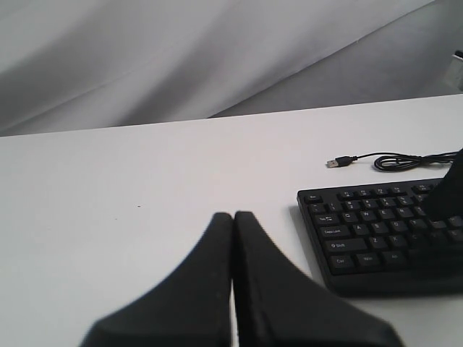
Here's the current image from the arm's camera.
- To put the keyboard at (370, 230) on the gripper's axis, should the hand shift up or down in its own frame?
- down
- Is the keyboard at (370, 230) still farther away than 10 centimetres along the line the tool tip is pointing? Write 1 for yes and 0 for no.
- 1
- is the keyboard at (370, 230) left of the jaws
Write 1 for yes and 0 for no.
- 0
